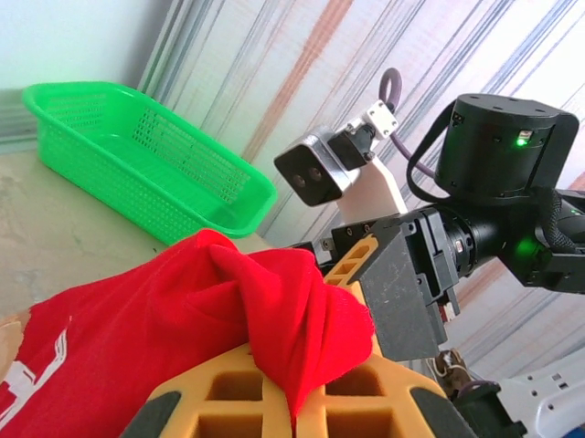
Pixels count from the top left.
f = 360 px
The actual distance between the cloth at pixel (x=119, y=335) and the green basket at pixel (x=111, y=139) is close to 68.0 cm.
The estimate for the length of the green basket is 36.7 cm.
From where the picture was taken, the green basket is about 68.0 cm away.
